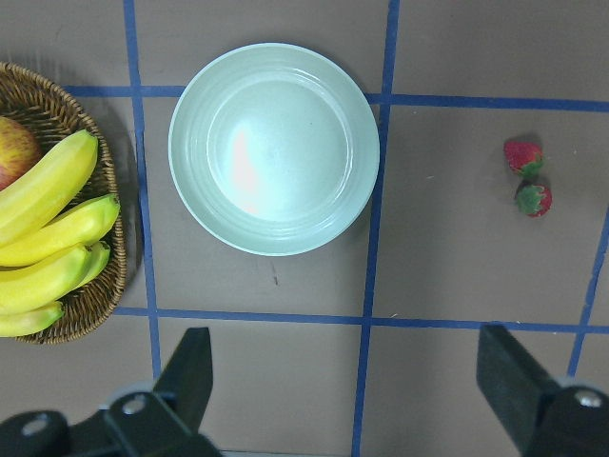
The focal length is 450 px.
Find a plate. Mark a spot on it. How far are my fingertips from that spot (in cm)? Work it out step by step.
Where the fingertips would meet: at (344, 335), depth ≈ 15.9 cm
Plate: at (273, 148), depth ≈ 43.2 cm
Forward = object depth - fingertip depth = 43.2 - 15.9 = 27.3 cm
Right of the fingertips ≈ -4.9 cm
Down from the fingertips ≈ -11.5 cm
Straight-line distance = √(forward² + right² + down²) = √(27.3² + (-4.9)² + (-11.5)²) = 30.0 cm
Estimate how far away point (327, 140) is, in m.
0.428
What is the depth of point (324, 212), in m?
0.444
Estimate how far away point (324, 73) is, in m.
0.401
